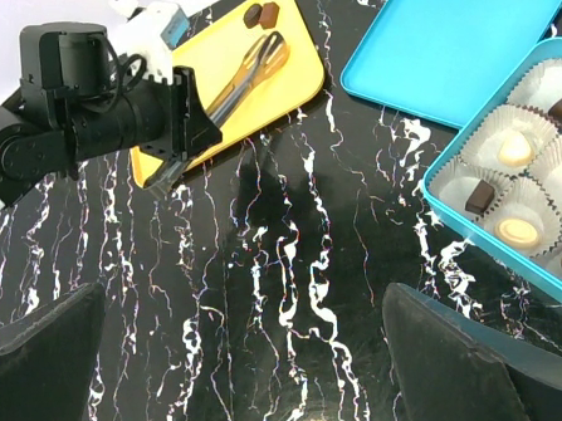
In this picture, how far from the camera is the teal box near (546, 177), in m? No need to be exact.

0.45

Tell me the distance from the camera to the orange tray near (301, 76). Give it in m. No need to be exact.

0.65

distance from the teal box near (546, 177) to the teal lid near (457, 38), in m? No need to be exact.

0.20

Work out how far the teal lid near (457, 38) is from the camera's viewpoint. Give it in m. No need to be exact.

0.57

